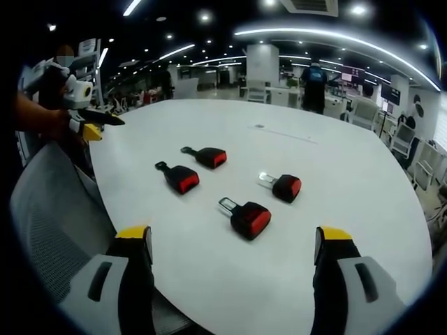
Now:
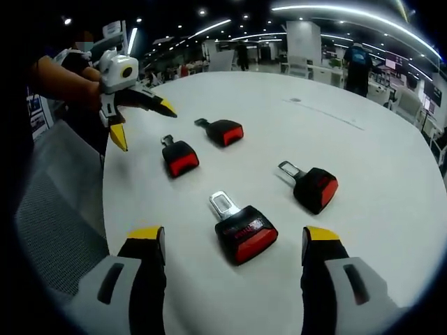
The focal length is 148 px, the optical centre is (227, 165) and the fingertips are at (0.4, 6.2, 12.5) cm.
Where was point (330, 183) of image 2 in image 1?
[296, 182]
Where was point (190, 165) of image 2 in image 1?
[193, 183]
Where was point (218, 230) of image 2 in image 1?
[233, 220]
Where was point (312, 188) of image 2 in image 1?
[284, 187]
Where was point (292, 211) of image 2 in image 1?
[275, 203]
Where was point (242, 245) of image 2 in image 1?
[253, 222]
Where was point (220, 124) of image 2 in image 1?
[207, 151]
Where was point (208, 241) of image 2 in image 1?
[224, 230]
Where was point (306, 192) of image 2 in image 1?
[281, 190]
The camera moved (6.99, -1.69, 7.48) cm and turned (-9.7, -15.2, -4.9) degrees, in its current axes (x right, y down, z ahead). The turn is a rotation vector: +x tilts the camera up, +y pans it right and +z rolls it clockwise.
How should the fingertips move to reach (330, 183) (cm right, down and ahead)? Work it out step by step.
Match in image 1: (296, 182)
Lens distortion: too large to triangulate
Depth ≈ 14.8 cm
Right of the camera ≈ 12.7 cm
Down from the camera ≈ 2.2 cm
From the fingertips = (right, down, depth) − fingertips = (12.7, 2.2, 14.8) − (0.4, 6.2, 12.5) = (12.3, -4.0, 2.3) cm
If I closed now, would that point be between the fingertips? no
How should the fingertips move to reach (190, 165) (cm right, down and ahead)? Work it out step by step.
Match in image 1: (193, 183)
Lens distortion: small
With the camera's turn undone = (193, 183) rotated by (9.7, 15.2, 4.9) degrees = (233, 156)
Shift in x = 233 − 190 = 43 px
Pixels from centre = 233 − 227 = 6 px
Depth = (focal length × move right − pixels from centre × move ahead) ÷ shift = (148 × 6.99 − 6 × 7.48) ÷ 43 = (1034.52 − 44.88) ÷ 43 = 989.64 ÷ 43 = 23.0 cm
Right of the camera = (x − centre x) × depth ÷ focal length = (190 − 227) × 23.0 ÷ 148 = -5.8 cm
Down from the camera = (y − centre y) × depth ÷ focal length = (165 − 165) × 23.0 ÷ 148 = 0.0 cm
From the fingertips = (right, down, depth) − fingertips = (-5.8, 0.0, 23.0) − (0.4, 6.2, 12.5) = (-6.2, -6.2, 10.5) cm
If I closed now, would that point be between the fingertips? no
